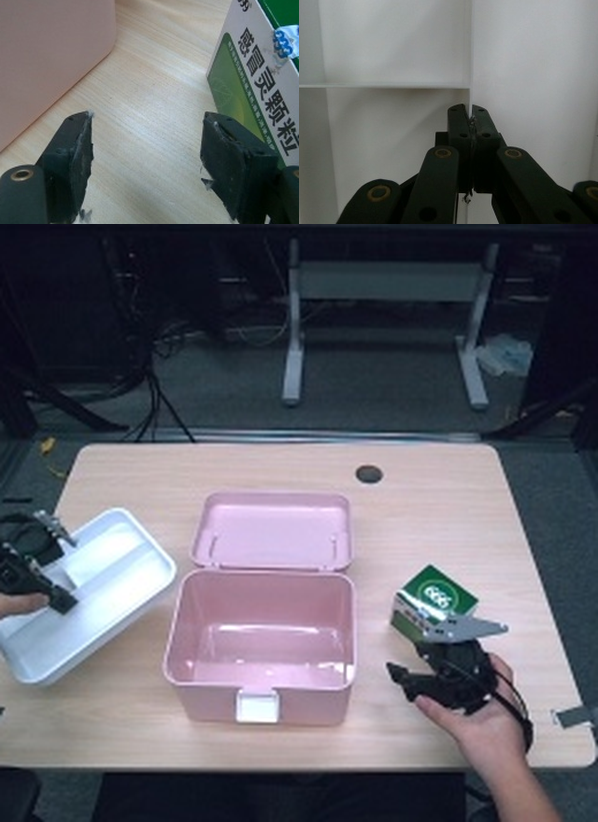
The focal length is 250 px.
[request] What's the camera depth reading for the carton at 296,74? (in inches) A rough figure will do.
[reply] around 4 inches
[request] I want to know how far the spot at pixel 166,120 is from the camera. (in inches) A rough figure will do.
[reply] around 7 inches
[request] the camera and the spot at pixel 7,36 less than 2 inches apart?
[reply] no
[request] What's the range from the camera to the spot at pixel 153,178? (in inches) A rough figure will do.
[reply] around 6 inches
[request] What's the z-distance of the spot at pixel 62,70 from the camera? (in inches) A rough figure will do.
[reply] around 6 inches
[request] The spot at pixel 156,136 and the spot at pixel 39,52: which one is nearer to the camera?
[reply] the spot at pixel 39,52
